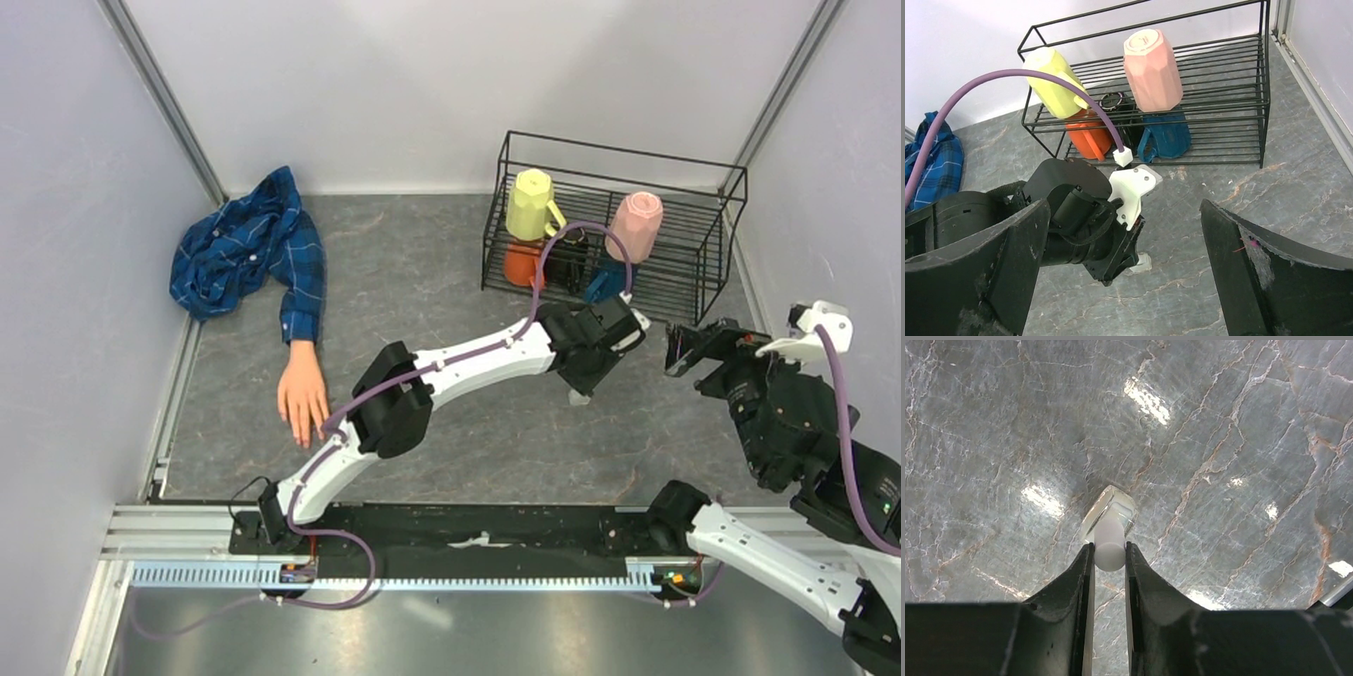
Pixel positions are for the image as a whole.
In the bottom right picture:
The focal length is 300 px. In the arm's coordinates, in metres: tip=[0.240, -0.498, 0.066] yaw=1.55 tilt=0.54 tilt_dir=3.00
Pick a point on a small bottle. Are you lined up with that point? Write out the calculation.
Small bottle: at (1112, 511)
Spot straight below the gripper: (1111, 550)
Error right in the image ≈ 0.003 m
Error up in the image ≈ 0.006 m
Image right, in the arm's axes = (cos(yaw), sin(yaw)) = (cos(1.55), sin(1.55)) = (0.021, 1.000)
Image up, in the arm's axes = (-sin(yaw), cos(yaw)) = (-1.000, 0.021)
Move = error right × image right + error up × image up = 0.003 × (0.021, 1.000) + 0.006 × (-1.000, 0.021) = (-0.006, 0.003) m
New position = tip + move = (0.240, -0.498) + (-0.006, 0.003) = (0.234, -0.495) m
Distance to move = √((-0.006)² + 0.003²) = 0.007 m
Lined up (within 0.02 m)? 0.007 < 0.02, so yes
